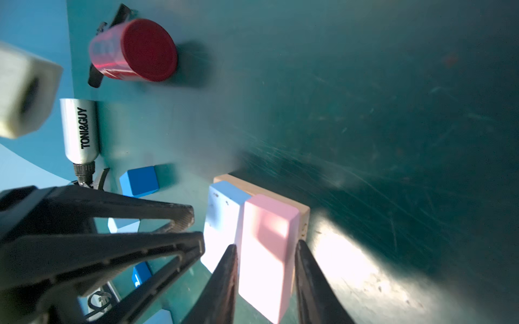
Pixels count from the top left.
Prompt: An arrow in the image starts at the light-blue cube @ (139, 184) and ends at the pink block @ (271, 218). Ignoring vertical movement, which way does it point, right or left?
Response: right

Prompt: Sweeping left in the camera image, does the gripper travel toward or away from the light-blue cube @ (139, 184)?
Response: toward

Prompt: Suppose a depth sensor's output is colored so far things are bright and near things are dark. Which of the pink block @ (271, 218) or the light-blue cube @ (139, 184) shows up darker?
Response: the pink block

